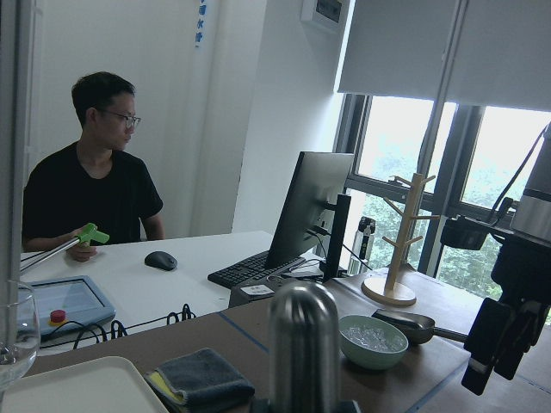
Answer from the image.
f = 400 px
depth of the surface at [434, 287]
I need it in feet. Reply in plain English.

In this image, the depth of the surface at [434, 287] is roughly 4.0 ft.

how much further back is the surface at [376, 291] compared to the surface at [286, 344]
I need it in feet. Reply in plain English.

Measured from the camera, the surface at [376, 291] sits behind the surface at [286, 344] by 3.1 ft.

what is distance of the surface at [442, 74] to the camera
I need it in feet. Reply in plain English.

The distance between the camera and the surface at [442, 74] comes out to 4.2 ft.

